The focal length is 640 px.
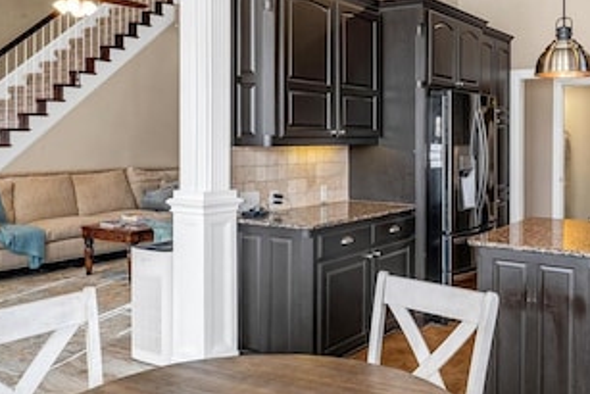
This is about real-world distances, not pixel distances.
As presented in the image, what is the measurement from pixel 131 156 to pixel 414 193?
5400mm

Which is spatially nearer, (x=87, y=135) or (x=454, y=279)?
(x=454, y=279)

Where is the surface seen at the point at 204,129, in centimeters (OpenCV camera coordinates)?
(-49, -39, 381)

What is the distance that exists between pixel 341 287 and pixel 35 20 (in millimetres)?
6701

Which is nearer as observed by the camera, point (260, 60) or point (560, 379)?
point (560, 379)

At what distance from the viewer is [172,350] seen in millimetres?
3953

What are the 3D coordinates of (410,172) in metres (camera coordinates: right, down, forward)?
(0.86, -0.18, 4.66)

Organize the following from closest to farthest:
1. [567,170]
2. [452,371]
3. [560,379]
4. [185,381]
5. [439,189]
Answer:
1. [185,381]
2. [560,379]
3. [452,371]
4. [439,189]
5. [567,170]

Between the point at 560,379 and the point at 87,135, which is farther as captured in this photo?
the point at 87,135

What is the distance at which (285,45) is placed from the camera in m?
3.97

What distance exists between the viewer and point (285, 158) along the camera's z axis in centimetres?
459

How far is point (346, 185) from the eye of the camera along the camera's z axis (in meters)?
5.09

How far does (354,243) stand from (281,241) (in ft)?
1.64

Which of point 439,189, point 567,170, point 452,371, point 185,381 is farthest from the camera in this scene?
point 567,170

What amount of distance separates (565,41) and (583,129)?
5.02m

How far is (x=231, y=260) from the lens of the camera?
12.9 ft

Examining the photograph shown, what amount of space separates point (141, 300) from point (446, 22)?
2.94 meters

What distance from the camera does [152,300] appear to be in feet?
13.3

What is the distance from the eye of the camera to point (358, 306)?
4.12 metres

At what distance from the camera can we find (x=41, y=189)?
26.2 ft

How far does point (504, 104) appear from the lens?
19.0 ft

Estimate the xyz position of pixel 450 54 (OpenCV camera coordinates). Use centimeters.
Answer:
(122, -112, 486)

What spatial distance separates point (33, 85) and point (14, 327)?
7.22 metres
